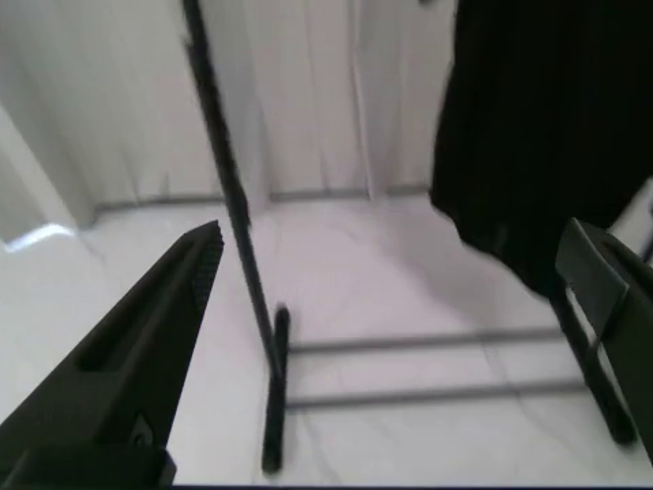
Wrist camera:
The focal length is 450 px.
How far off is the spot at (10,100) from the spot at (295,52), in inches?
It's about 28.8 in.
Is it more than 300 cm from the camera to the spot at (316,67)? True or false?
false
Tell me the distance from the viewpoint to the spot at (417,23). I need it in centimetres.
It's roughly 120.9 cm from the lens.
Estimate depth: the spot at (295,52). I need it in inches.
I'd say 48.5 in.
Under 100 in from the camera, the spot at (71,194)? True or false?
true
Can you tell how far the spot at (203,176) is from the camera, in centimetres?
I'd estimate 148.2 cm.
